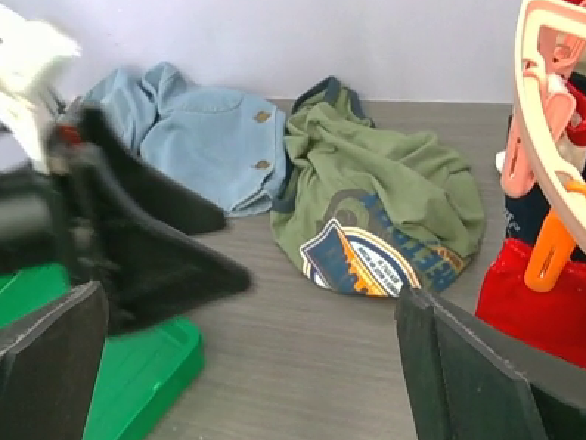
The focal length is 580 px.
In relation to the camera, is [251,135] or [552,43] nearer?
[552,43]

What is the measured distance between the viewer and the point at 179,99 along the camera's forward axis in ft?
2.885

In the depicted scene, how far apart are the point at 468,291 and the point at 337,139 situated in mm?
240

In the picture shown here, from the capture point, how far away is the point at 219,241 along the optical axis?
2.510ft

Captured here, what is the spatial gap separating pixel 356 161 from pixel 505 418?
0.621 meters

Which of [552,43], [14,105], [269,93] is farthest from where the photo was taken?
[269,93]

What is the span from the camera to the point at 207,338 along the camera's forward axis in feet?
2.218

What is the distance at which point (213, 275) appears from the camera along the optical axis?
0.310 meters

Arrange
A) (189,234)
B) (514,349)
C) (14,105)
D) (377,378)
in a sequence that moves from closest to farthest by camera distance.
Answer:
(514,349)
(14,105)
(189,234)
(377,378)

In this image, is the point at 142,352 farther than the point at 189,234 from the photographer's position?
Yes

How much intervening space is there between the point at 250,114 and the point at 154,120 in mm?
157

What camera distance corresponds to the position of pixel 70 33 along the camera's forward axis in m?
0.943

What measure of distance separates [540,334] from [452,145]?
0.499 m

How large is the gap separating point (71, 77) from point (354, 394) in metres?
0.774

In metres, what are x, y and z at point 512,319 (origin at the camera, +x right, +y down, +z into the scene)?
(0.117, 0.053, 0.312)

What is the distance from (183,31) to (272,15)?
0.154 meters

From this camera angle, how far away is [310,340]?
645 millimetres

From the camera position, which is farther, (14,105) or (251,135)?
(251,135)

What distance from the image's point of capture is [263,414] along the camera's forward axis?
604 mm

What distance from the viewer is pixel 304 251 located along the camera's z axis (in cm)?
68.5

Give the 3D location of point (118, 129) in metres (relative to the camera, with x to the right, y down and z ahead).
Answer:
(-0.272, -0.141, 0.890)

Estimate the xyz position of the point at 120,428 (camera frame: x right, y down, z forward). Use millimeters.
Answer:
(-174, 210, 566)

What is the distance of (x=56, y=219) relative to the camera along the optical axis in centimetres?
28.0
